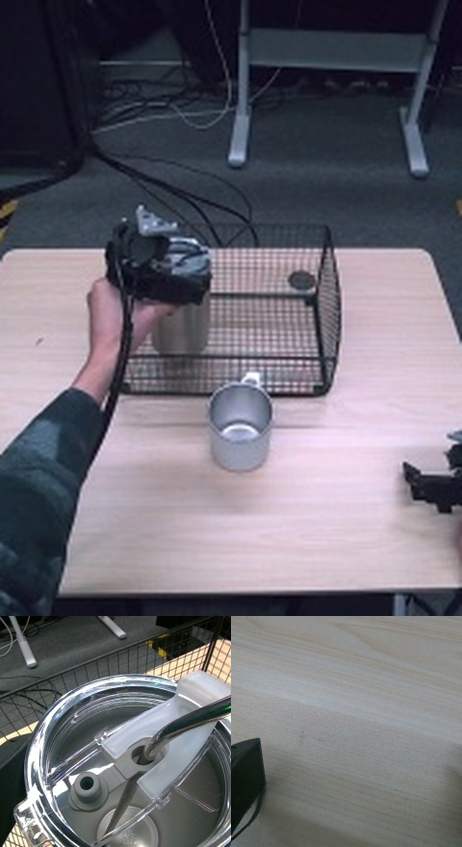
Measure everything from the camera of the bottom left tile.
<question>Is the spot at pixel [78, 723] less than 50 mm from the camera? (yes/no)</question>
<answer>No</answer>
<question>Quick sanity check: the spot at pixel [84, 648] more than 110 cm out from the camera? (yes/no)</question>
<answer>Yes</answer>
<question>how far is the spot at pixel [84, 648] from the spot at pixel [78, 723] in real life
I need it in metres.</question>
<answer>1.685</answer>
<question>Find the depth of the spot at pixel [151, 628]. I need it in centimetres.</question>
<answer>174.8</answer>
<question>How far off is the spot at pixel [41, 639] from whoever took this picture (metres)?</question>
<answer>1.763</answer>
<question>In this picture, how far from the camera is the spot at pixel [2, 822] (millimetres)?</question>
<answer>69</answer>
